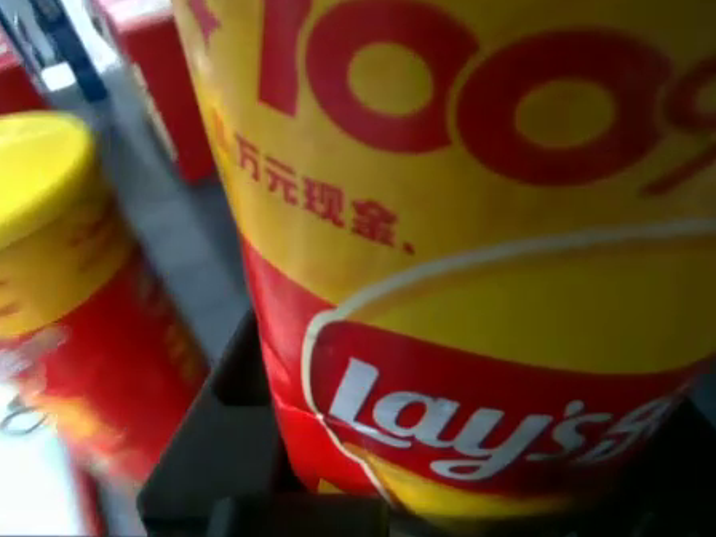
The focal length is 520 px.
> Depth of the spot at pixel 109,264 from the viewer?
16.7 cm
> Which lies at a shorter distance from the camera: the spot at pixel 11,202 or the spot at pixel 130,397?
the spot at pixel 11,202
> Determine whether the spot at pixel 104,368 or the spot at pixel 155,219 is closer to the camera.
the spot at pixel 104,368
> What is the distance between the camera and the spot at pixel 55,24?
59.7 cm
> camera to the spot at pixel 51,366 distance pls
16.8 cm
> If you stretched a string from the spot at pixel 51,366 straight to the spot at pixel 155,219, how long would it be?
35.1 cm
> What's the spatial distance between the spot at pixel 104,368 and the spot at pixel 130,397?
1.9 cm
